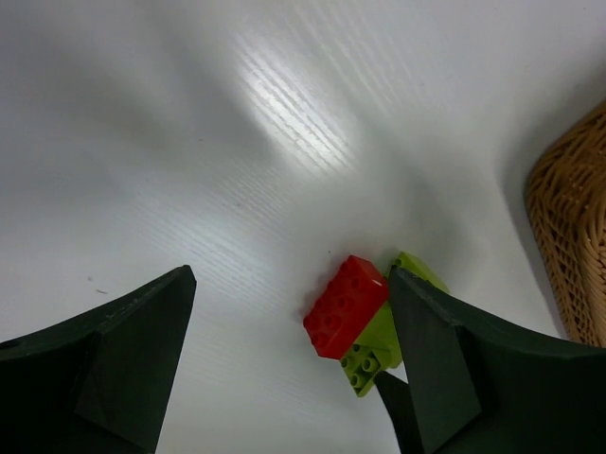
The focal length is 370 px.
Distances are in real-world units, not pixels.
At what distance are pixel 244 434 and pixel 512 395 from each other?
301 mm

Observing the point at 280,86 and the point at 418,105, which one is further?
the point at 418,105

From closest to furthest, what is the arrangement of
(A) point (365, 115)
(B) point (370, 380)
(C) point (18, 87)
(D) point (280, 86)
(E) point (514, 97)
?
(C) point (18, 87) → (D) point (280, 86) → (A) point (365, 115) → (E) point (514, 97) → (B) point (370, 380)

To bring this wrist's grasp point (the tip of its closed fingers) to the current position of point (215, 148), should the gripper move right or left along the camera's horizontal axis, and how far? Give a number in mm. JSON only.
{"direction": "left", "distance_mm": 38}

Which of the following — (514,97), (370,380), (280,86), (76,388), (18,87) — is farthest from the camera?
(370,380)

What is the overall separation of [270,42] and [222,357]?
0.198 metres

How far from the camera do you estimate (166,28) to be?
0.488 ft

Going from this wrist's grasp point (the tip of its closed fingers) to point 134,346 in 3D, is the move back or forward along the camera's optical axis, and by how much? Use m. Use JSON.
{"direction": "back", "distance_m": 0.050}

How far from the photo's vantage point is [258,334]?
25.5 centimetres

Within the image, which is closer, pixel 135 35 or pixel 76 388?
pixel 76 388

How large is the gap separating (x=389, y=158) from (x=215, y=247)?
113 mm

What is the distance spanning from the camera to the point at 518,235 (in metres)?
0.301

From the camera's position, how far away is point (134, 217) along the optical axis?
0.184 metres

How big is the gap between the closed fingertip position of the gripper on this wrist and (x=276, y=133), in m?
0.076

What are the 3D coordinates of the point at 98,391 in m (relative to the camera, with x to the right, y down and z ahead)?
(-0.046, 0.036, 0.082)

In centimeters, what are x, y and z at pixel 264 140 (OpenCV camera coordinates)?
(-2.1, -4.4, 18.7)

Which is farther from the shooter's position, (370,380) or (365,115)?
(370,380)

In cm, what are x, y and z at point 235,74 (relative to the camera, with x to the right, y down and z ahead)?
(-3.2, -6.9, 16.6)

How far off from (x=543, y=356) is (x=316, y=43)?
16.0 cm

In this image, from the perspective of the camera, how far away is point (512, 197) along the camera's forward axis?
275 mm

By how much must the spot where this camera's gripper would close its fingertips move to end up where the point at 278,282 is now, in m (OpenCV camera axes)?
(-0.011, 0.017, 0.089)

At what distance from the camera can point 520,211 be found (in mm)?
287

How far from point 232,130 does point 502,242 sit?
0.236 metres

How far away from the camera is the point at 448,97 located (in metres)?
0.211

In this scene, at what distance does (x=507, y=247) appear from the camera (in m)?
0.304

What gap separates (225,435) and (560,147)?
1.098 feet

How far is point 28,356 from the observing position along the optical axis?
0.207 feet
